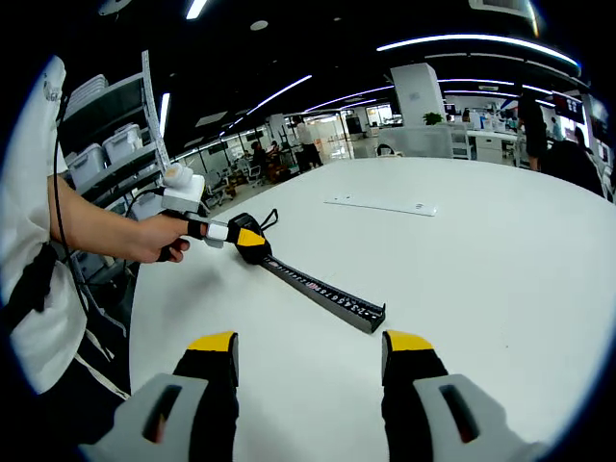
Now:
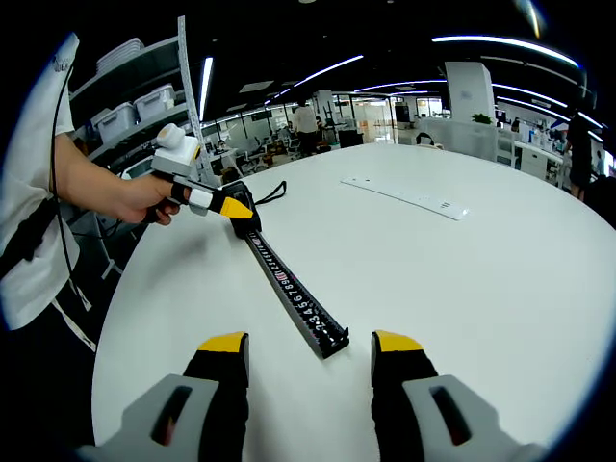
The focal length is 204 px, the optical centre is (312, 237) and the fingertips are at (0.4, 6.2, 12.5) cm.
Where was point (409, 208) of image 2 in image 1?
[390, 215]
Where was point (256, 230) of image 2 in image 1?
[268, 255]
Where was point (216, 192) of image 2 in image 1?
[228, 225]
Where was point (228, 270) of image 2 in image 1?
[256, 295]
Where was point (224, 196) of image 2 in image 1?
[239, 228]
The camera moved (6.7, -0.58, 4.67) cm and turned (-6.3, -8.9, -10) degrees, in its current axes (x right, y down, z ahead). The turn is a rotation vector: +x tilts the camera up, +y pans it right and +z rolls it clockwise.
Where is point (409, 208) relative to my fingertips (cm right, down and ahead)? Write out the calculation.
Same point in image 1: (390, 215)
Lens distortion: too large to triangulate
Estimated depth ≈ 30.7 cm
Right of the camera ≈ 16.0 cm
Down from the camera ≈ -4.8 cm
From the fingertips = (right, down, depth) − fingertips = (16.0, -4.8, 30.7) − (0.4, 6.2, 12.5) = (15.6, -11.0, 18.2) cm
If I closed now, would that point be between the fingertips? no
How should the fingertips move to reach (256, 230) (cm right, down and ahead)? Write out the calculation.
Same point in image 1: (268, 255)
Lens distortion: small
Corrected for the turn = (268, 255) rotated by (6.3, 8.9, 10) degrees = (300, 227)
Parallax in x = 300 − 256 = 44 px
Pixels from centre = 300 − 312 = -12 px
Depth = (focal length × move right − pixels from centre × move ahead) / parallax = (204 × 6.7 − (-12) × 4.67) / 44 = (1366.8 − (-56.04)) / 44 = 1422.84 / 44 = 32.3 cm
Right of the camera ≈ -9.0 cm
Down from the camera ≈ -1.2 cm
From the fingertips = (right, down, depth) − fingertips = (-9.0, -1.2, 32.3) − (0.4, 6.2, 12.5) = (-9.4, -7.4, 19.8) cm
If I closed now, would that point be between the fingertips? no
